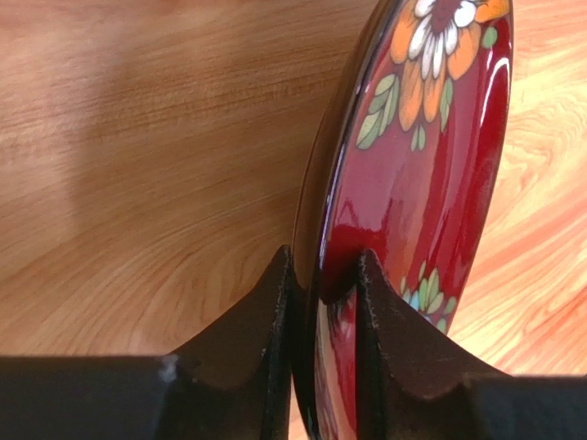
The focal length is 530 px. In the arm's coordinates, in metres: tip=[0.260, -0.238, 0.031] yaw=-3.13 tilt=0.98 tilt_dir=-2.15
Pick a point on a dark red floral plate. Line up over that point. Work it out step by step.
Dark red floral plate: at (402, 170)
Going straight down, the gripper lands at: (269, 245)
Gap right in the image ≈ 0.023 m
Gap up in the image ≈ 0.026 m
Image right, in the arm's axes = (cos(yaw), sin(yaw)) = (cos(-3.13), sin(-3.13)) = (-1.000, -0.012)
Image up, in the arm's axes = (-sin(yaw), cos(yaw)) = (0.012, -1.000)
Move = gap right × image right + gap up × image up = 0.023 × (-1.000, -0.012) + 0.026 × (0.012, -1.000) = (-0.023, -0.026) m
Goal = tip + move = (0.260, -0.238) + (-0.023, -0.026) = (0.237, -0.264) m
Distance to move = √((-0.023)² + (-0.026)²) = 0.035 m
Already lined up (within 0.02 m)? 0.035 ≥ 0.02, so no
